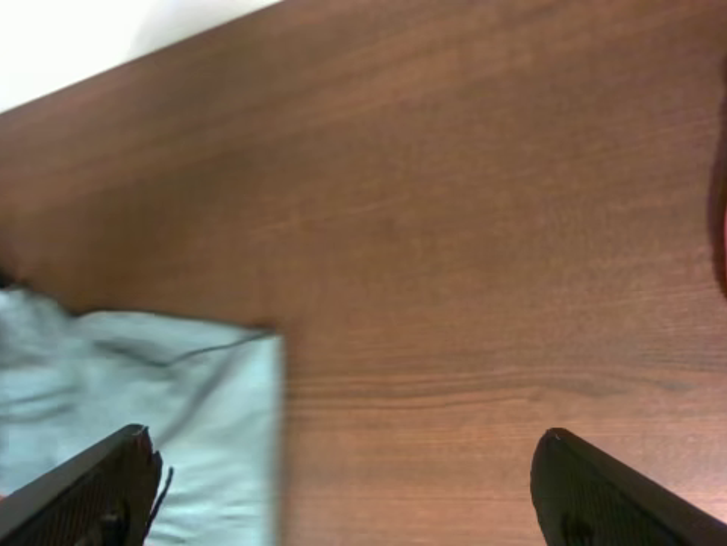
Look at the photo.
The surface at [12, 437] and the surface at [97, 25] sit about 0.459 m from each other.
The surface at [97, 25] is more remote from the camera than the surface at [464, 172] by 0.082 m.
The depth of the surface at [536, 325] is 0.389 m.
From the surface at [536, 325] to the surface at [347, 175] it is 0.211 m.
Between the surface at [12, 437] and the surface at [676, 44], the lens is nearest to the surface at [676, 44].
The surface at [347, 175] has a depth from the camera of 0.458 m.
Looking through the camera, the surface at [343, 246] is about 0.450 m away.
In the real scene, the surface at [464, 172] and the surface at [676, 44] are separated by 0.184 m, point to point.
